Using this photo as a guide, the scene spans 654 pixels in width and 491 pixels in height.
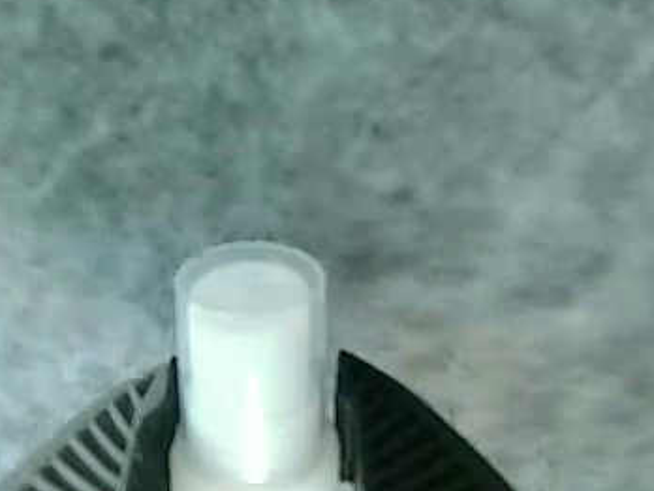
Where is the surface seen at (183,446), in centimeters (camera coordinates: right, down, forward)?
(-2.1, 2.9, 12.0)

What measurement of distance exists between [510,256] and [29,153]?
0.07 m

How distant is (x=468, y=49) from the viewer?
11.8 centimetres

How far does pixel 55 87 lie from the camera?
4.41 inches

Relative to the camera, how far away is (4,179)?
0.12 metres

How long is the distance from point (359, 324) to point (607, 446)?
0.06 meters

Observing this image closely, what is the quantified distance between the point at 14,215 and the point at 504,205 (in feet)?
0.24

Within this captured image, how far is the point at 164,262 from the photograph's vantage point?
0.416ft

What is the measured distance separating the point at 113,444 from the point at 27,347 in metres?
0.03

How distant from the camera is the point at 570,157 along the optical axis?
0.13m

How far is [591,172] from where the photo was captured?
130 mm

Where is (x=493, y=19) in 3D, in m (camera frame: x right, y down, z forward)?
(0.022, -0.030, 0.117)

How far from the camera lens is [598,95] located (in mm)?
124

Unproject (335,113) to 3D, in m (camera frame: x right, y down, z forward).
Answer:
(0.001, -0.018, 0.119)

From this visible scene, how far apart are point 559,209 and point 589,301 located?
0.02 meters

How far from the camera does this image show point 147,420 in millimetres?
114

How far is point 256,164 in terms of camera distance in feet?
0.40

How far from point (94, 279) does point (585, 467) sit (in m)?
0.10
